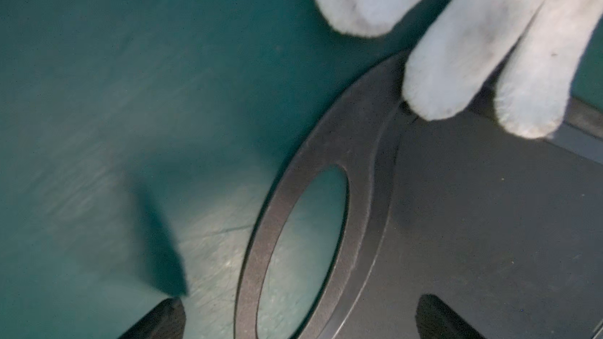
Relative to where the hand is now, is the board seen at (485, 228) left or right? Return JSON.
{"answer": "right"}
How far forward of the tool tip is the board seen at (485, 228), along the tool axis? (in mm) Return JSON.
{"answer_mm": 32}
